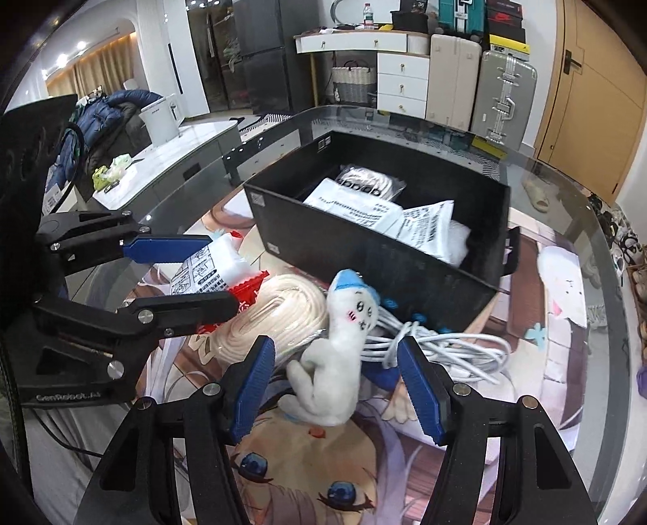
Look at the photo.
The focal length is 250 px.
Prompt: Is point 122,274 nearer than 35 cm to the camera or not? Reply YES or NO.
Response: YES

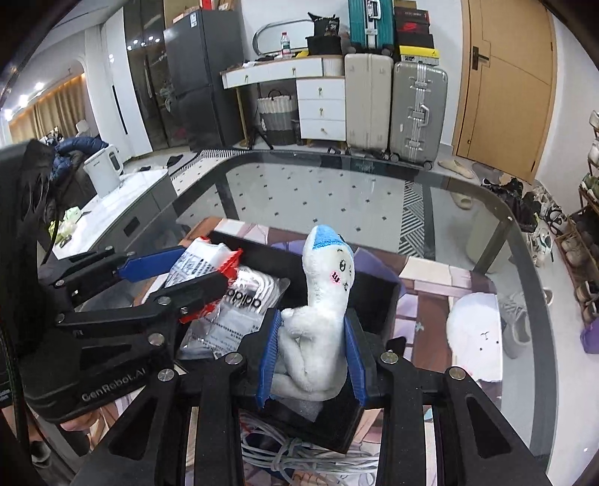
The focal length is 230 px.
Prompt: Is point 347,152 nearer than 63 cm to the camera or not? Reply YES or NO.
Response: NO

